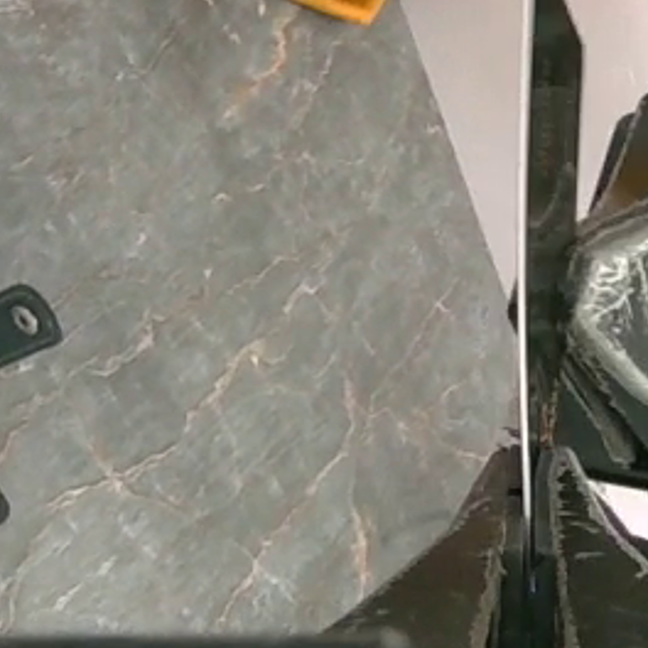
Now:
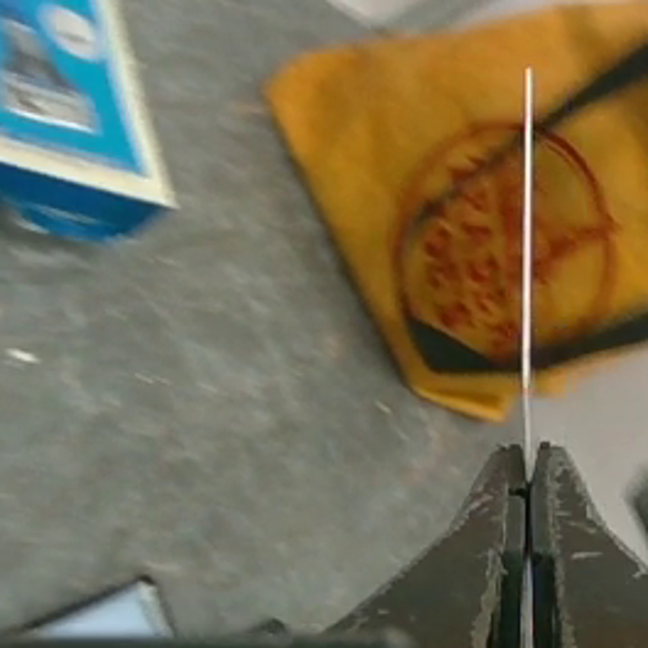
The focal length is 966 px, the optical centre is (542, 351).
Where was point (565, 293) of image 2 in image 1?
out of view
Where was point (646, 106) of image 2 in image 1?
out of view
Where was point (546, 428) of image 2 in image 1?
[427, 36]
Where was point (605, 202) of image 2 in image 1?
out of view
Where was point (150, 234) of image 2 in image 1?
out of view
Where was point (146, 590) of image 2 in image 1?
out of view
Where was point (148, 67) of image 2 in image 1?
out of view
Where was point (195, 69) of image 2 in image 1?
out of view
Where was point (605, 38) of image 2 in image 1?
out of view
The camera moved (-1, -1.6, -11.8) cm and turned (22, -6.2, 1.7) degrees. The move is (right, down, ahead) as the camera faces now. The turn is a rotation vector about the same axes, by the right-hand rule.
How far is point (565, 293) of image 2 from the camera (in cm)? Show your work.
Same point in image 1: out of view, so can't triangulate
Estimated depth ≈ 61.1 cm
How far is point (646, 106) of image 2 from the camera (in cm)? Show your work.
Same point in image 1: out of view, so can't triangulate
Estimated depth ≈ 56.5 cm
